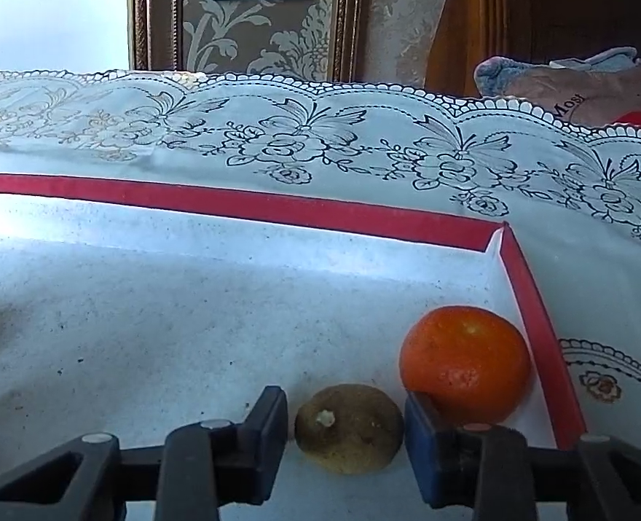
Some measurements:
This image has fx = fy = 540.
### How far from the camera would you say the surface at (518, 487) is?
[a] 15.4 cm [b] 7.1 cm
b

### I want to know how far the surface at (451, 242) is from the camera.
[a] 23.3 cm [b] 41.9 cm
a

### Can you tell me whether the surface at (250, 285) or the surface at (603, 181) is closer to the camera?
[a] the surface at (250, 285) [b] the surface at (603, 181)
a

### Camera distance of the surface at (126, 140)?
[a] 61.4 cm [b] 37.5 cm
b

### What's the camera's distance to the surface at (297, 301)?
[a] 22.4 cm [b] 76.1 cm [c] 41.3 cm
a

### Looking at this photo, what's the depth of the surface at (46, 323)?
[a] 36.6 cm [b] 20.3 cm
b

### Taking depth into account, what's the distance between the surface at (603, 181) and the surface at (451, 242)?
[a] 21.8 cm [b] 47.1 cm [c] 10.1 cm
a

